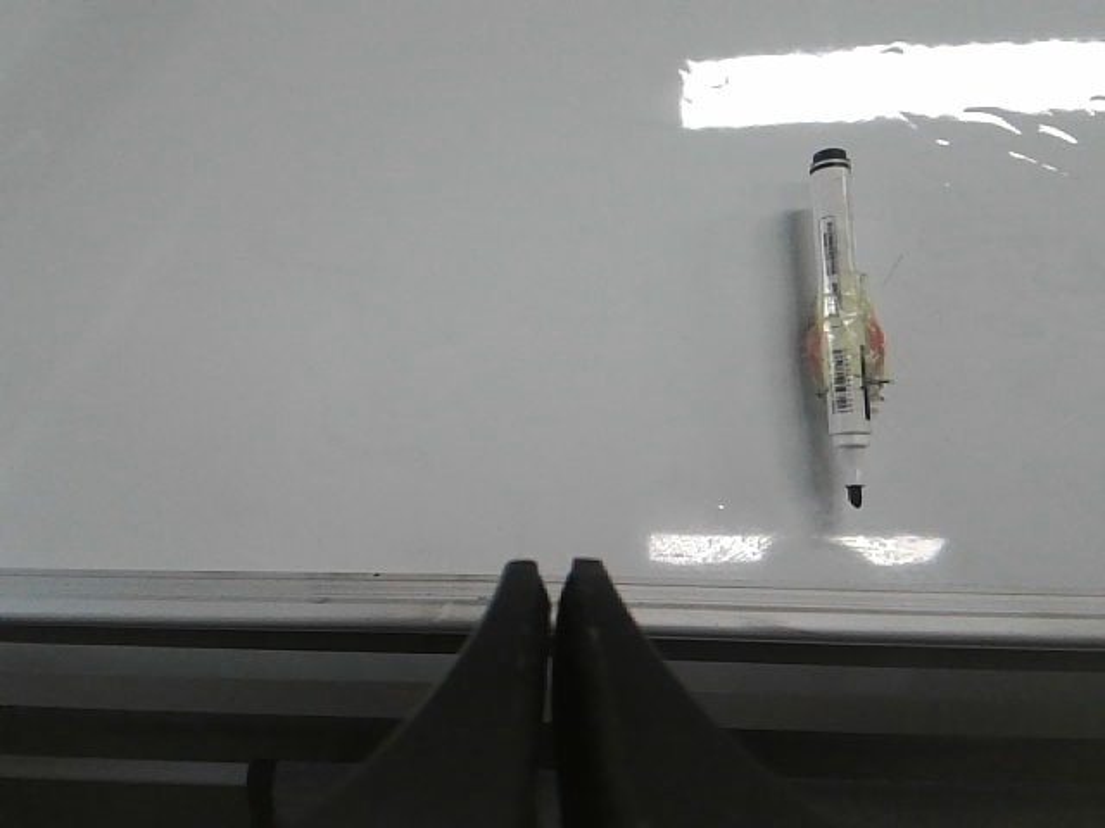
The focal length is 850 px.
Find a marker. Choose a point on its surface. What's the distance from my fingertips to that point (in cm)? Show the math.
Where the fingertips would meet: pixel (550, 621), depth ≈ 11.6 cm
Marker: pixel (846, 345), depth ≈ 31.1 cm
Forward = object depth - fingertip depth = 31.1 - 11.6 = 19.5 cm
Right of the fingertips ≈ 10.7 cm
Down from the fingertips ≈ -4.5 cm
Total distance = √(forward² + right² + down²) = √(19.5² + 10.7² + (-4.5)²) = 22.7 cm
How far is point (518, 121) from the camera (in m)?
0.38
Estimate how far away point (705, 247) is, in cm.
35.4
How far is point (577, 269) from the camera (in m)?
0.35
